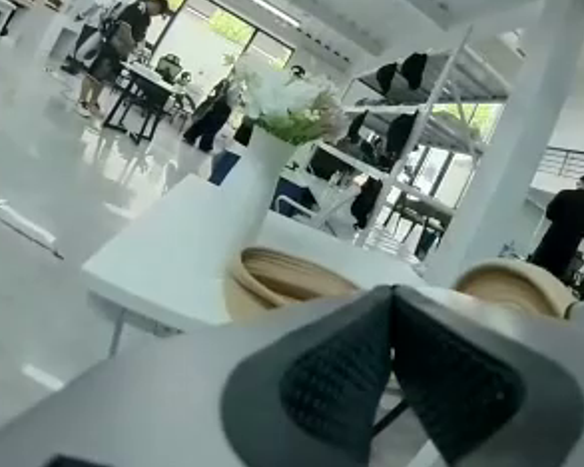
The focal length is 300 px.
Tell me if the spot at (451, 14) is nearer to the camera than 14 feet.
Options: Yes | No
Yes
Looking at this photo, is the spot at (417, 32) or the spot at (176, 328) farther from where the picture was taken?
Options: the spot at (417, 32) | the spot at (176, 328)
the spot at (417, 32)
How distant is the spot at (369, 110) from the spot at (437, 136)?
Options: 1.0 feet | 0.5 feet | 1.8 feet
1.8 feet
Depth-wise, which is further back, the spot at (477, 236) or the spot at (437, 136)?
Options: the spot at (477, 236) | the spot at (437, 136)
the spot at (437, 136)
